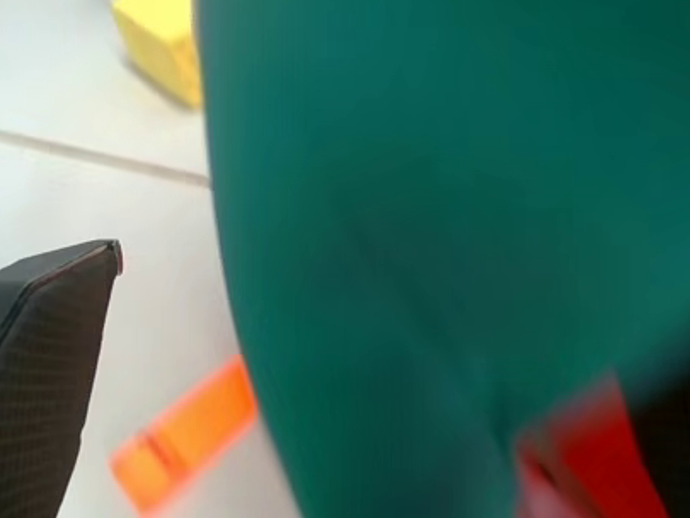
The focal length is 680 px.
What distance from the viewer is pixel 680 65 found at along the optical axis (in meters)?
0.07

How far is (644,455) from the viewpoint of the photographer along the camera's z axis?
0.286 ft

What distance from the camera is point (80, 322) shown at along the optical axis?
83 millimetres

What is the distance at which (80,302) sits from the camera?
0.272 ft

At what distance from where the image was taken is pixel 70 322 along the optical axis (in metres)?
0.08

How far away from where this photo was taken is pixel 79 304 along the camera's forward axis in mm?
83
